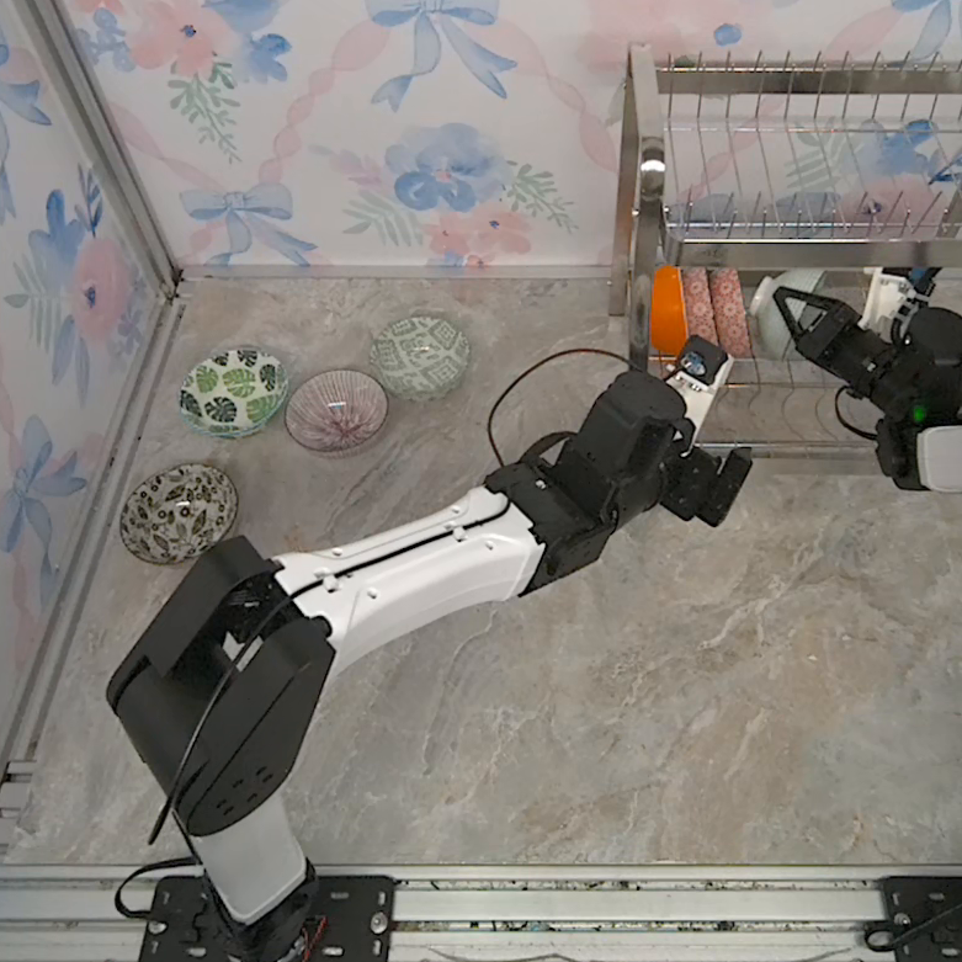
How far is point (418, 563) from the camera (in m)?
0.537
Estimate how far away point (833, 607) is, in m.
0.940
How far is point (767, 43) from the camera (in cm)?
102.1
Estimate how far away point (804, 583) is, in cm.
95.3
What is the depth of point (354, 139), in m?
1.116
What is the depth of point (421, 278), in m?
1.233
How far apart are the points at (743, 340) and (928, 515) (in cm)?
27.6
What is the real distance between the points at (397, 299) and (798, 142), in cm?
54.7
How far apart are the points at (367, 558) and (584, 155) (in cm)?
73.1
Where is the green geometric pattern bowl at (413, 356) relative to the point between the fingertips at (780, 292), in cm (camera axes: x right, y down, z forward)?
-41.9, 6.9, 11.0
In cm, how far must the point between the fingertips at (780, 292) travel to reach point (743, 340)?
7.0
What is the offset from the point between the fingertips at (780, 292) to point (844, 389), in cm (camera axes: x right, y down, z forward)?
5.0, 10.5, -6.5
